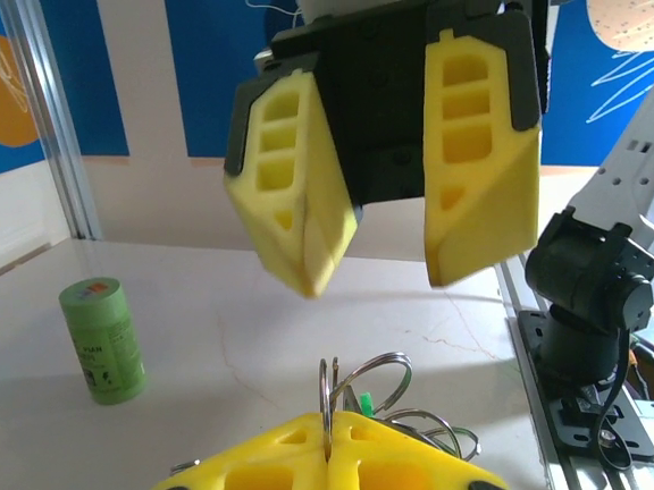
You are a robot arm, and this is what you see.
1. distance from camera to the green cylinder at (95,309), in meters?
0.363 m
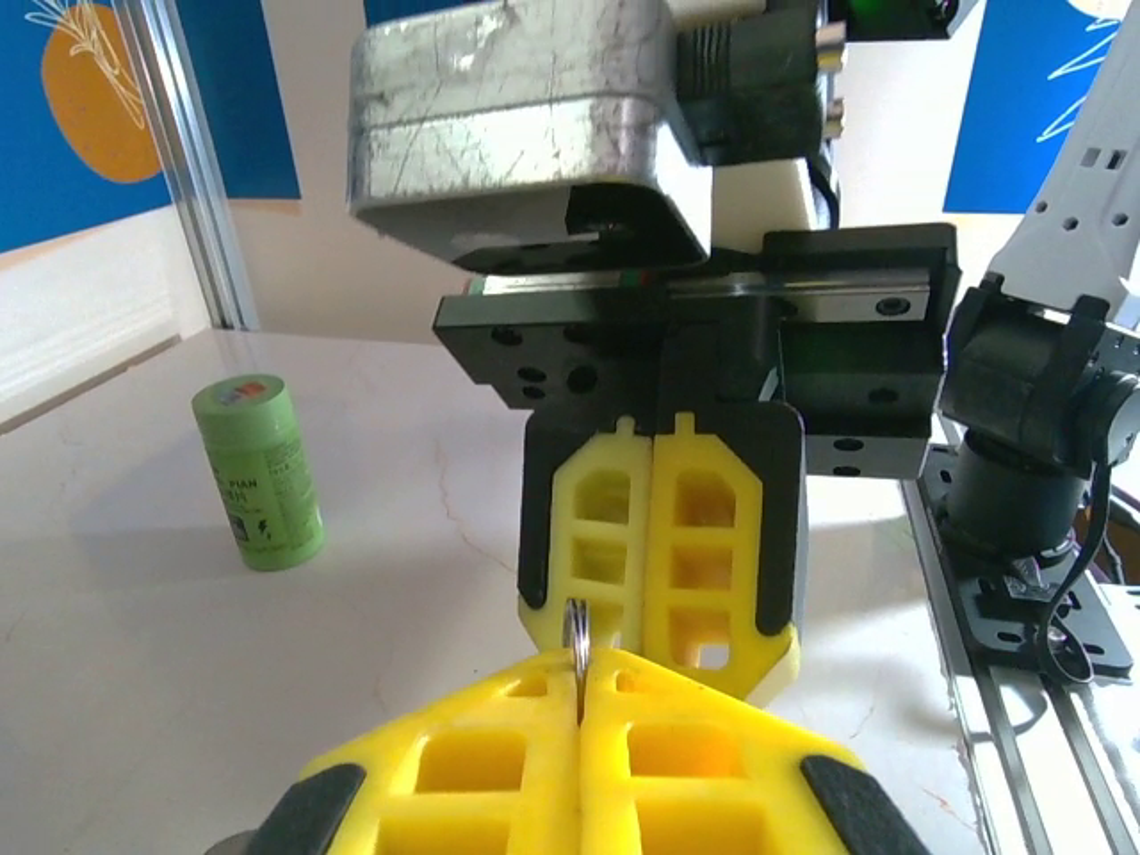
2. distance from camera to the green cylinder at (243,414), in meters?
0.366 m
